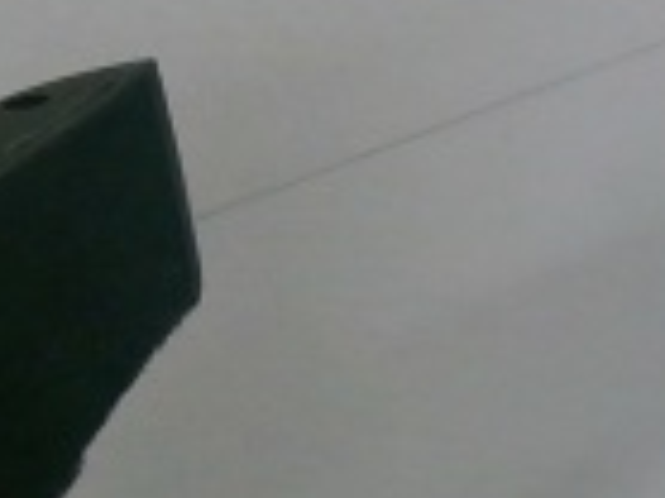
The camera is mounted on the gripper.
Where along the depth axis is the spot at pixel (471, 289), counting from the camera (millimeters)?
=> 190 millimeters.
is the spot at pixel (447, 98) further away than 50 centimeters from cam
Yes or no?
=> No.
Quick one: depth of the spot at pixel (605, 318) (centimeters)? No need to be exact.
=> 19 centimeters.
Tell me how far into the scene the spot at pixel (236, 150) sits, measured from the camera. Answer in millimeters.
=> 205 millimeters.
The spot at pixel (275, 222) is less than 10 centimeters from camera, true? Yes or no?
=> No.
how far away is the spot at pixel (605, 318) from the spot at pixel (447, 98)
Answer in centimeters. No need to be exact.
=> 6 centimeters.
